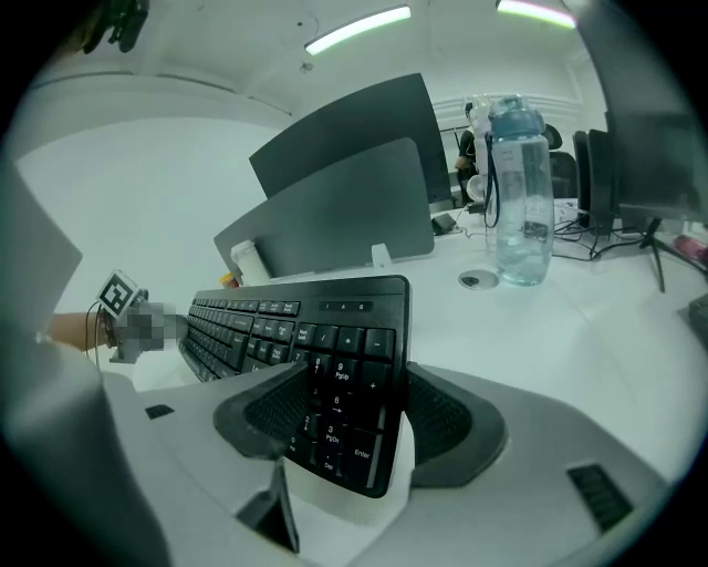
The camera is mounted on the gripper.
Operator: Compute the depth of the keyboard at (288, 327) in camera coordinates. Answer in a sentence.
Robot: Looking through the camera, the keyboard at (288, 327) is about 4.7 inches away.
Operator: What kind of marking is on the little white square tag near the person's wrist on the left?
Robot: It has a black-and-white blocky square pattern, like a printed tracking marker.
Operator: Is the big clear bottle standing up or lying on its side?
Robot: Standing upright
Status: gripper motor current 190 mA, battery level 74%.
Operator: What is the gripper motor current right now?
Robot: 190 mA
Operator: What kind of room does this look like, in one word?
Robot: Office
